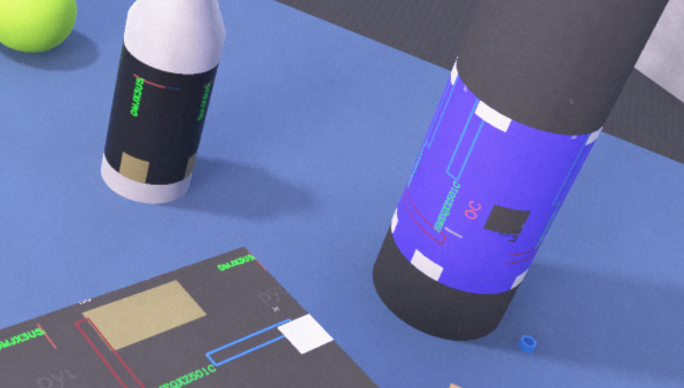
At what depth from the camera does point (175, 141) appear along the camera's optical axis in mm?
598

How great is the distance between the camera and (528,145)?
51.6 centimetres

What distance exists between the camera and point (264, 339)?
0.421 meters

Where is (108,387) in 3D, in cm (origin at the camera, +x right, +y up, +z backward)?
(-8.8, -7.3, -37.8)

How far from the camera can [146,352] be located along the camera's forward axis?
397 millimetres

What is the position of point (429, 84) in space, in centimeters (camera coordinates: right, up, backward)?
(7.5, 9.3, -84.8)

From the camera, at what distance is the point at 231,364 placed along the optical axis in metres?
0.405

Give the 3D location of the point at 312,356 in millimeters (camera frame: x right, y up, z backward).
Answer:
(-12, -68, -421)

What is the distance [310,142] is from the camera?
72.7cm

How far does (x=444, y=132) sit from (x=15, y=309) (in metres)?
0.246

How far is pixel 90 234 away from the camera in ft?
1.921

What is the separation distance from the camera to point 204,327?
0.417 m

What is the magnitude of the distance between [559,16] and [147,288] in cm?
23.0

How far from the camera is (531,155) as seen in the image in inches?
20.46

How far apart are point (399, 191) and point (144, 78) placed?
0.713ft
